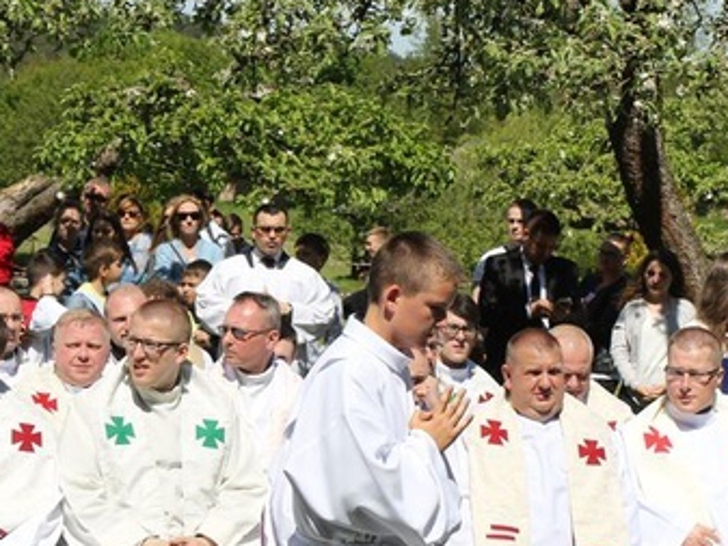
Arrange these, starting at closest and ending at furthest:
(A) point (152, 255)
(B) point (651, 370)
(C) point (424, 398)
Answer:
(C) point (424, 398) < (B) point (651, 370) < (A) point (152, 255)

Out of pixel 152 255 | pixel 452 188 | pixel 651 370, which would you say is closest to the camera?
pixel 651 370

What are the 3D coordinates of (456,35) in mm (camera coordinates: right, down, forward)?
(551, -1409, 12938)

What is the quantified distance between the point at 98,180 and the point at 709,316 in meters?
6.54

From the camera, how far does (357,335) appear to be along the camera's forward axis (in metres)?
6.16

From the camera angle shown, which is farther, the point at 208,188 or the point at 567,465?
the point at 208,188

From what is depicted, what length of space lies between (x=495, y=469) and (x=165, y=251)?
573 cm

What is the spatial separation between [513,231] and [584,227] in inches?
214

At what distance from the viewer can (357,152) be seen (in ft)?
62.3

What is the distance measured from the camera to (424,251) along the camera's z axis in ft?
19.9

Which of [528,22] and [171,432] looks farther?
[528,22]

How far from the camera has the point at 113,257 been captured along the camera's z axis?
1270cm

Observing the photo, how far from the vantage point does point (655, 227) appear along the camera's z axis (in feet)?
45.8

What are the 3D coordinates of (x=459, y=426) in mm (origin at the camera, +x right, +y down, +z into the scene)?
(263, 425, 6030)

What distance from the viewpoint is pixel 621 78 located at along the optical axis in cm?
1141

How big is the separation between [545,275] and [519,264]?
0.17m

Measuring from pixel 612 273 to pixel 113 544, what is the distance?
19.0ft

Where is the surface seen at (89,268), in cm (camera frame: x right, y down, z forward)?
(-161, -3, 1281)

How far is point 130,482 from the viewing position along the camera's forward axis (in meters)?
9.03

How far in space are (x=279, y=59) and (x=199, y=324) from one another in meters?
1.74

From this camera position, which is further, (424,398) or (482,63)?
(482,63)

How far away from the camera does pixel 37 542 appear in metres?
8.81

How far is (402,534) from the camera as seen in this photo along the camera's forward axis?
19.6 feet
